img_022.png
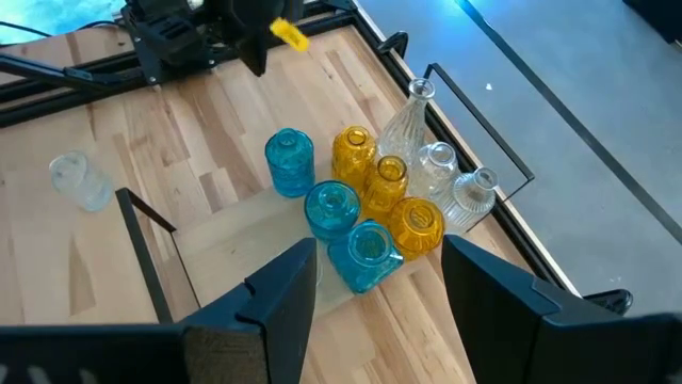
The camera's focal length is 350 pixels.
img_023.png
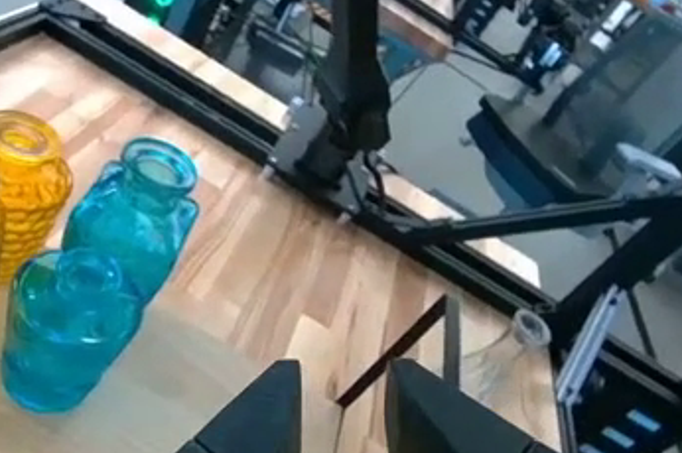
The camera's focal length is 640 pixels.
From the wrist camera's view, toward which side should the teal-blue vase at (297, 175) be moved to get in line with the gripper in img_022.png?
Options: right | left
right
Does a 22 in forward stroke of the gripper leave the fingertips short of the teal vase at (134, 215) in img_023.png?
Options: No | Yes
No
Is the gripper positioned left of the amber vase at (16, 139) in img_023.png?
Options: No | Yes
No
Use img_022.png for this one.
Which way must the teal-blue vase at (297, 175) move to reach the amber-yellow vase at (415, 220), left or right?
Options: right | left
right
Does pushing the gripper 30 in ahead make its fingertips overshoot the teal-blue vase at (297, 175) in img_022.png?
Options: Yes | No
Yes
